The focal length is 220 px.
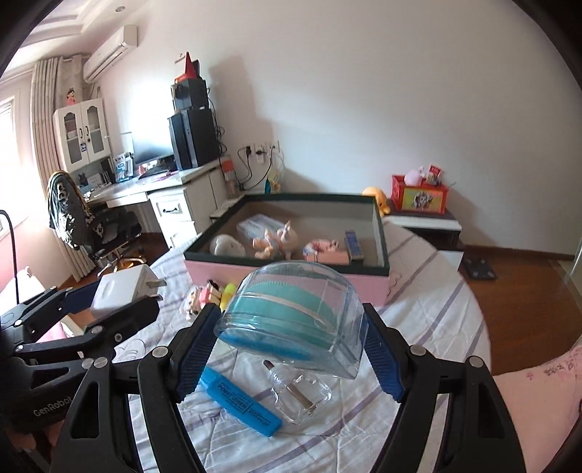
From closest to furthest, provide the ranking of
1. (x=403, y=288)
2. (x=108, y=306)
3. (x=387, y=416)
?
(x=108, y=306) < (x=387, y=416) < (x=403, y=288)

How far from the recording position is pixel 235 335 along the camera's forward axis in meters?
0.091

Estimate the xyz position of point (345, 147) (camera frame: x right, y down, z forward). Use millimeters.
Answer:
(362, -633, 1264)

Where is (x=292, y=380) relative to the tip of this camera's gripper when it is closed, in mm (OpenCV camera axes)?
(4, 89, 60)

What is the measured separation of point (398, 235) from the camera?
0.381m

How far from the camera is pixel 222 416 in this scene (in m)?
0.158

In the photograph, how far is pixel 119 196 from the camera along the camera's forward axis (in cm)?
119.5

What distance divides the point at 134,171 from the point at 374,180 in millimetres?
2070

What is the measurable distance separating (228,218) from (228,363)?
281 mm

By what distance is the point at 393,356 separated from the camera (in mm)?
67

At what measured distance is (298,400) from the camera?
17.1cm

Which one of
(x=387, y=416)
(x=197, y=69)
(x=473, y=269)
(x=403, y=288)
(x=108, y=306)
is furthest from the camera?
(x=473, y=269)

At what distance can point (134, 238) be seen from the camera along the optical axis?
5.140 ft

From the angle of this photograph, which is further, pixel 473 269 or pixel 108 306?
pixel 473 269

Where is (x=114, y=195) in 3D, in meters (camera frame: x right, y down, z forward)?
(-1.240, -0.388, 1.223)

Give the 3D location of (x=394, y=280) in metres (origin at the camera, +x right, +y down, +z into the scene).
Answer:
(0.151, 0.043, 0.287)

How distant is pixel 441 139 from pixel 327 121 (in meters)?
0.758

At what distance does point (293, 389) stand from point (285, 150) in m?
1.415

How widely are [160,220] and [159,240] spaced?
0.994 metres

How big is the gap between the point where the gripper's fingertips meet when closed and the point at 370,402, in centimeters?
12.8

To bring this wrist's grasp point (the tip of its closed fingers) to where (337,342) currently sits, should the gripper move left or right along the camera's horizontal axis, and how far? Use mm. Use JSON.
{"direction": "right", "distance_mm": 18}

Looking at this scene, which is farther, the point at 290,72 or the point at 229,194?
the point at 229,194

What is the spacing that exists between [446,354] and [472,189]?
1572 millimetres

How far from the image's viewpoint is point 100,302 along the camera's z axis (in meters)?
0.110

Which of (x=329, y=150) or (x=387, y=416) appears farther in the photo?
(x=329, y=150)

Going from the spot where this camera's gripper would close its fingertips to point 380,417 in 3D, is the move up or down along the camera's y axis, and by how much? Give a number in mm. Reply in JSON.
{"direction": "down", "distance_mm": 110}

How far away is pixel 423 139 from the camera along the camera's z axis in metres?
1.088
